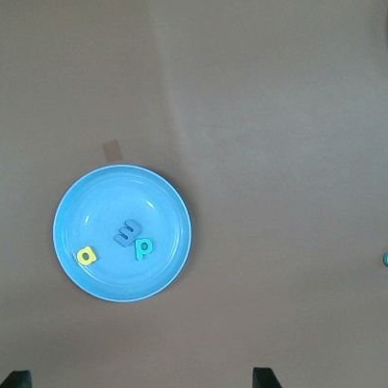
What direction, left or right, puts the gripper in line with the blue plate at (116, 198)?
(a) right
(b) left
b
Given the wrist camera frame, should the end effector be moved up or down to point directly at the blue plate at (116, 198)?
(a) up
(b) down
a
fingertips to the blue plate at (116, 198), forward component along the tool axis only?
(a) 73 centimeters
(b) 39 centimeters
b
